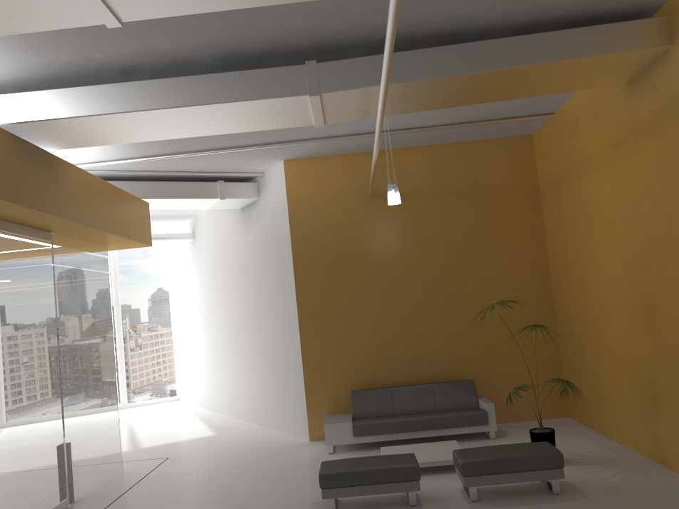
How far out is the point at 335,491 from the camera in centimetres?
627

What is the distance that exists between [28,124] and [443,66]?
3952 millimetres

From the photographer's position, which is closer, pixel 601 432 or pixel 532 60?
pixel 532 60

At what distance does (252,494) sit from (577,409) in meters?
5.03

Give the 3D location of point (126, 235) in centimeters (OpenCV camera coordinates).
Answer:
(-299, -27, 886)

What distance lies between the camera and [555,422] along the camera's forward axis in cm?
959

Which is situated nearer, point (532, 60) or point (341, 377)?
point (532, 60)

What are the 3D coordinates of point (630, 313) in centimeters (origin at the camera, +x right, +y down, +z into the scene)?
(332, 68, 726)

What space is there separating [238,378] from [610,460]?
7.48 m

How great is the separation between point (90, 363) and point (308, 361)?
10.7ft

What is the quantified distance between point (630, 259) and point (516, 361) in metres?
3.28

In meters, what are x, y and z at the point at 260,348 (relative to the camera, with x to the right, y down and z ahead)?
(-1.45, 1.73, 11.56)

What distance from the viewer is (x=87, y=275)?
8583 millimetres

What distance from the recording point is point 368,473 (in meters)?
6.26

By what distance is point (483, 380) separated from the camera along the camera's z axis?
992 cm

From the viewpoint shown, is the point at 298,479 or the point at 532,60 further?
the point at 298,479

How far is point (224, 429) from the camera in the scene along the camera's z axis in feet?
38.6

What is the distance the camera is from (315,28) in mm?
5631

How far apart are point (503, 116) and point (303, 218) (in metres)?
3.41

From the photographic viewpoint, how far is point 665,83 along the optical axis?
6.01 meters

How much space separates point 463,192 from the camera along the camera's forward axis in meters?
10.2

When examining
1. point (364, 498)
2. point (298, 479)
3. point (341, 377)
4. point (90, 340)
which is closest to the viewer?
point (364, 498)

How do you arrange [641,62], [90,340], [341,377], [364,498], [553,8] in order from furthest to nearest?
1. [341,377]
2. [90,340]
3. [364,498]
4. [641,62]
5. [553,8]
